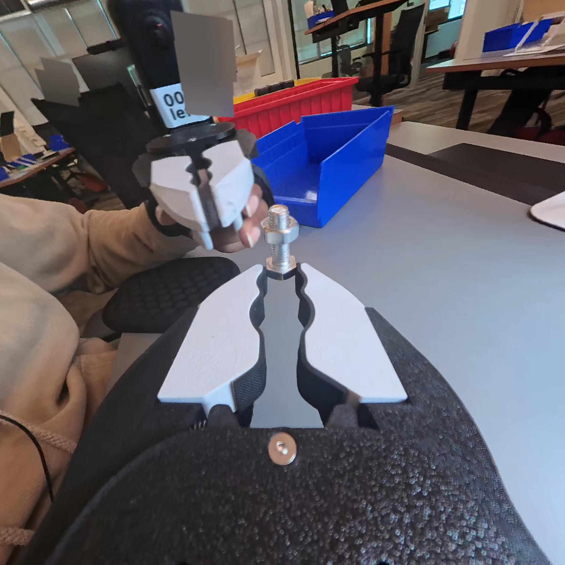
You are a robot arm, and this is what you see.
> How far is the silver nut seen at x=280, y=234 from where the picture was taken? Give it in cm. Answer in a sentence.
The distance from the camera to the silver nut seen at x=280, y=234 is 10.9 centimetres.
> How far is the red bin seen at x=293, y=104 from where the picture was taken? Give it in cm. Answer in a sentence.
The distance from the camera to the red bin seen at x=293, y=104 is 67.8 centimetres.
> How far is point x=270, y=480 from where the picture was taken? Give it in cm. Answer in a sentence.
The distance from the camera to point x=270, y=480 is 4.5 centimetres.
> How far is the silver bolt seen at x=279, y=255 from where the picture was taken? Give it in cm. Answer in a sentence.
The distance from the camera to the silver bolt seen at x=279, y=255 is 12.0 centimetres.
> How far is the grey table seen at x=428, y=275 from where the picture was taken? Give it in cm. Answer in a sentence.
The distance from the camera to the grey table seen at x=428, y=275 is 26.6 centimetres.
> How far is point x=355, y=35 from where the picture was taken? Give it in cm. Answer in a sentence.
The distance from the camera to point x=355, y=35 is 487.8 centimetres.
